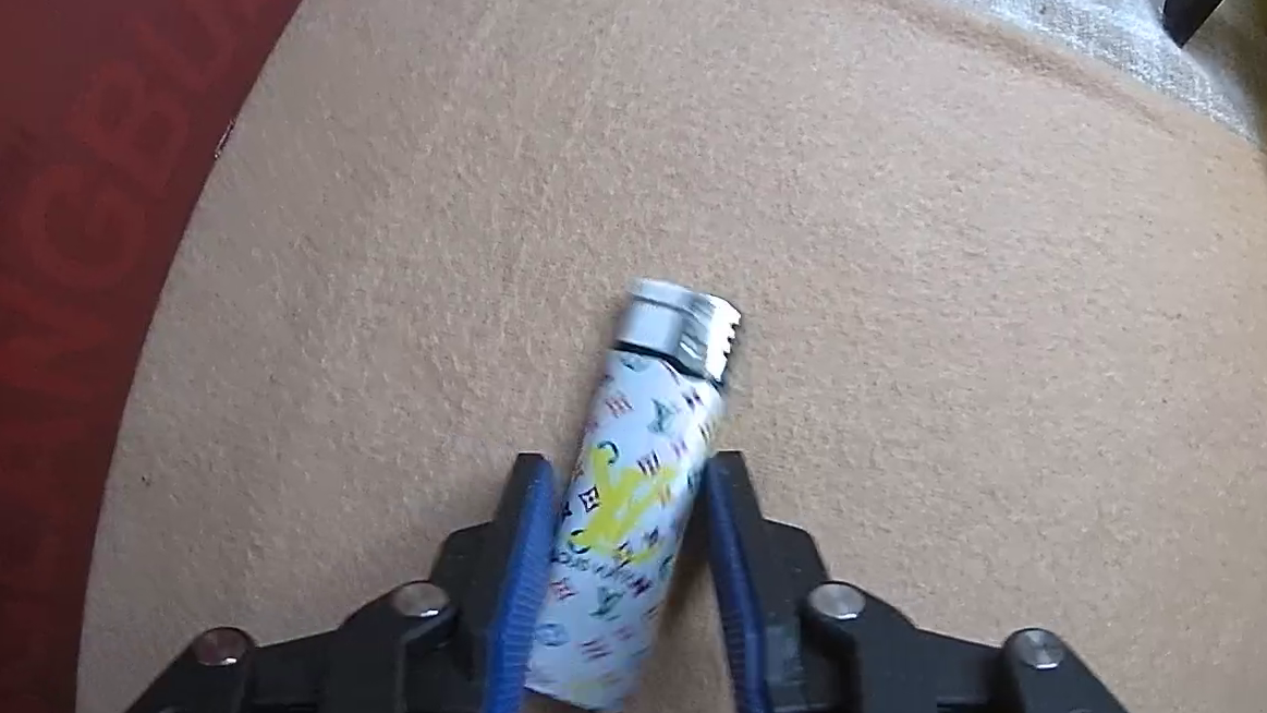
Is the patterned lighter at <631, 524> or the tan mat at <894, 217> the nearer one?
patterned lighter
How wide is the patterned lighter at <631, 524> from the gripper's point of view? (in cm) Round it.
2
